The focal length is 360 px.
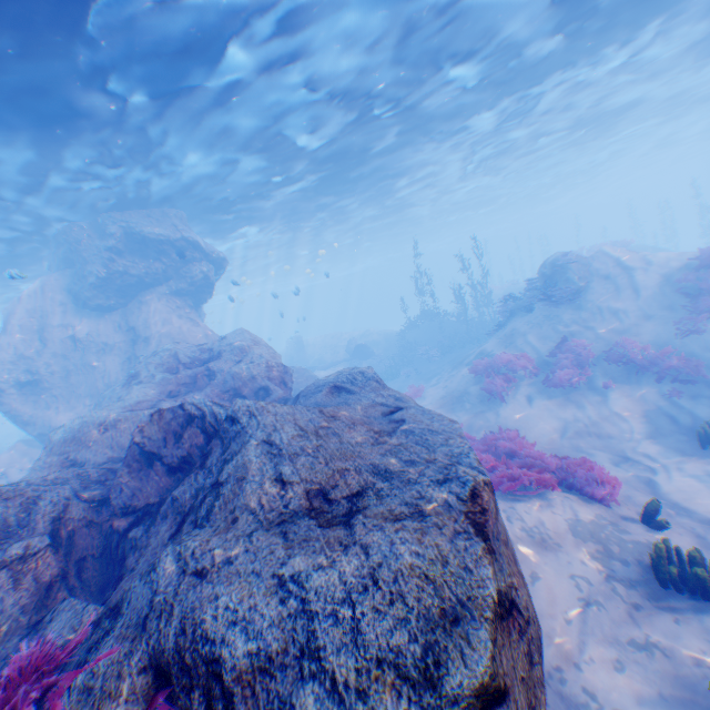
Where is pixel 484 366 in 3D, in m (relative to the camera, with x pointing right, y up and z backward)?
(5.54, -0.50, -15.21)

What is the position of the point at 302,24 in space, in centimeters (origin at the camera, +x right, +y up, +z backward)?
(-144, 901, -969)

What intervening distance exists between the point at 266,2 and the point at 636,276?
53.2ft

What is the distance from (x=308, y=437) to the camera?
5047mm

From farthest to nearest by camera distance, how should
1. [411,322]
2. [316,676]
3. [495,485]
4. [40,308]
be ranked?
[411,322] > [40,308] > [495,485] > [316,676]

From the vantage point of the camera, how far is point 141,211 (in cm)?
1814

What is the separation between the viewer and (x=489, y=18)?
11516mm

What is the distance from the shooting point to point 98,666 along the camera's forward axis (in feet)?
8.88

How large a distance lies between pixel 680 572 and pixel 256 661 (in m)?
6.24

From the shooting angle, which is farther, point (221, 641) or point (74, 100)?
point (74, 100)

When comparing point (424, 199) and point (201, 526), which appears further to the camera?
point (424, 199)

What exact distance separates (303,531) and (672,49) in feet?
88.1

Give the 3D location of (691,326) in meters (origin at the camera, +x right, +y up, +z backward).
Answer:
(11.52, 0.97, -12.15)

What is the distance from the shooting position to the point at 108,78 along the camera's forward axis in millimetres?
9602

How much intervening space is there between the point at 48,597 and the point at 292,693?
4023mm

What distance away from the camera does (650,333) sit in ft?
42.9

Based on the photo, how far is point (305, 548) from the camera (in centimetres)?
312

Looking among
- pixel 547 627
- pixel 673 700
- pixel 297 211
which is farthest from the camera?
pixel 297 211

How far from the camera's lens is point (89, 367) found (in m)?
16.8

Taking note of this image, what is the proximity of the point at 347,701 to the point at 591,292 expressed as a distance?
18.0 meters

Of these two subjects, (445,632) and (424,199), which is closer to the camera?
(445,632)

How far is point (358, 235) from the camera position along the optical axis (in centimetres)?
4047

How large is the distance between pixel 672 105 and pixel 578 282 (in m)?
22.1
